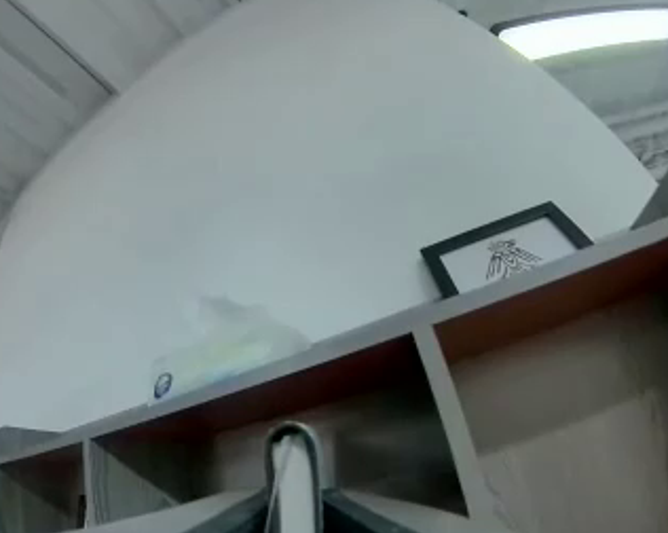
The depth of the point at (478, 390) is 25.8 centimetres.
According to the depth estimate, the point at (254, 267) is 41.5 centimetres from the camera.
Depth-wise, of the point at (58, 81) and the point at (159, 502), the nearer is the point at (159, 502).
